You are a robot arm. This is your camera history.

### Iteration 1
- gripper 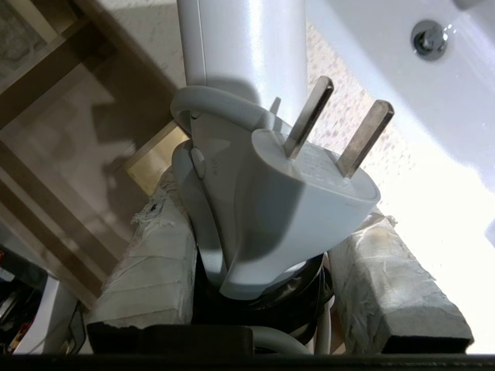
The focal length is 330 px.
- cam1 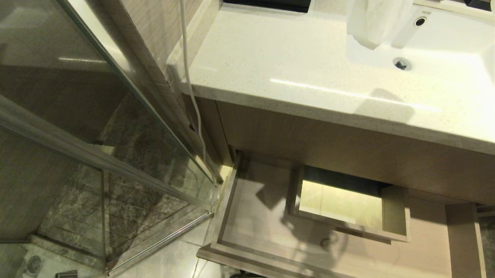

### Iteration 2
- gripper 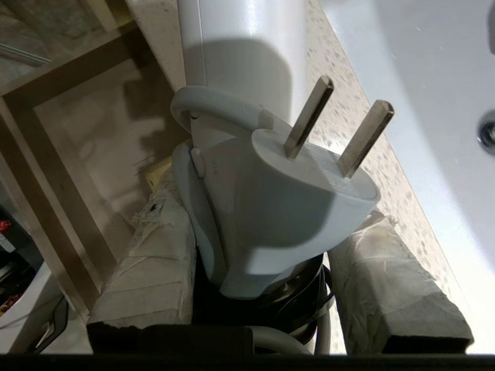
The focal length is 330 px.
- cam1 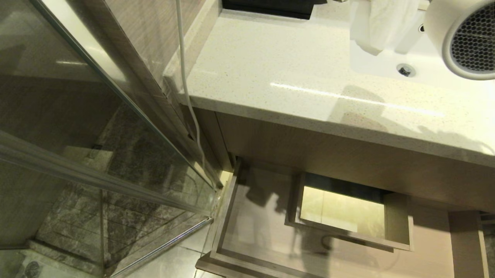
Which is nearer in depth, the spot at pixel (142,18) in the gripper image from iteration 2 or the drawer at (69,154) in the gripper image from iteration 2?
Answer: the spot at pixel (142,18) in the gripper image from iteration 2
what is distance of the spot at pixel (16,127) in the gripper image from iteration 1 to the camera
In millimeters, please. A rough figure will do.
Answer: The spot at pixel (16,127) in the gripper image from iteration 1 sits about 685 mm away.
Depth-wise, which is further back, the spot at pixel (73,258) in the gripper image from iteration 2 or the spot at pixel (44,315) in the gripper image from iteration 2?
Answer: the spot at pixel (44,315) in the gripper image from iteration 2
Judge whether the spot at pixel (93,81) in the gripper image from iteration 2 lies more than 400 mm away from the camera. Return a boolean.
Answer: True
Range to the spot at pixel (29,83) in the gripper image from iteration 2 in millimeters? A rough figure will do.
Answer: Roughly 653 mm.
